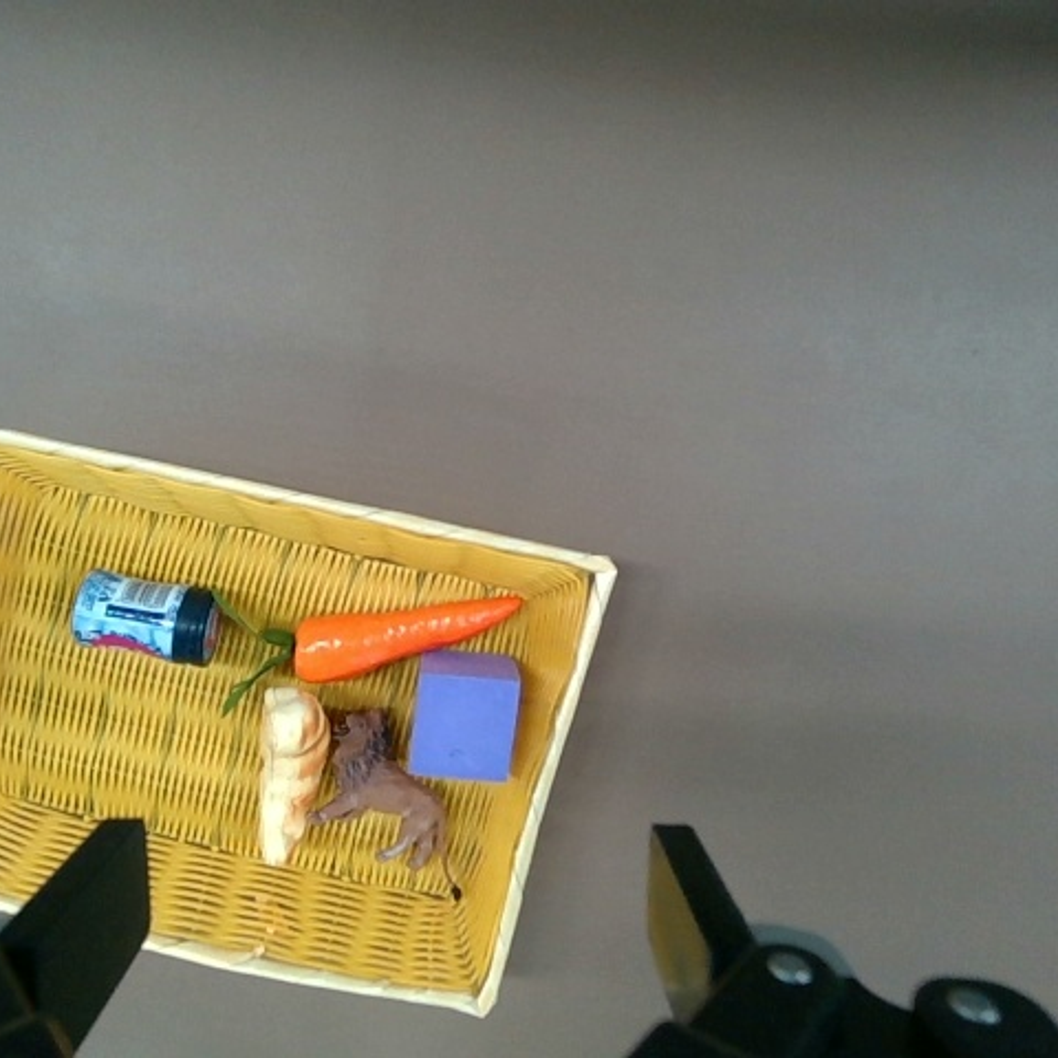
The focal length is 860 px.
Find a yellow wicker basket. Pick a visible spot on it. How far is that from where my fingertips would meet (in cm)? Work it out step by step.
Where the fingertips would meet: at (407, 843), depth ≈ 16.4 cm
Yellow wicker basket: at (34, 737), depth ≈ 56.1 cm
Forward = object depth - fingertip depth = 56.1 - 16.4 = 39.7 cm
Right of the fingertips ≈ -27.4 cm
Down from the fingertips ≈ 7.6 cm
Straight-line distance = √(forward² + right² + down²) = √(39.7² + (-27.4)² + 7.6²) = 48.8 cm
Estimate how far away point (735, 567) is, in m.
0.547
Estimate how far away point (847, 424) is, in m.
0.536
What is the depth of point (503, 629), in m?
0.542
